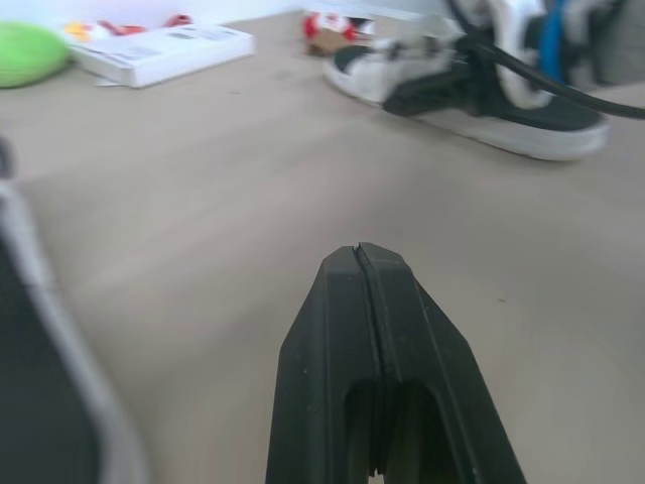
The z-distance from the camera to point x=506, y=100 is 11.3 in.
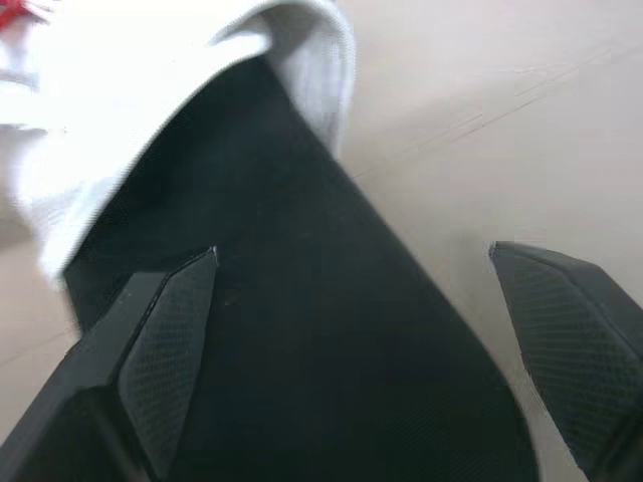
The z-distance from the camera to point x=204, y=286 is 3.5 in.
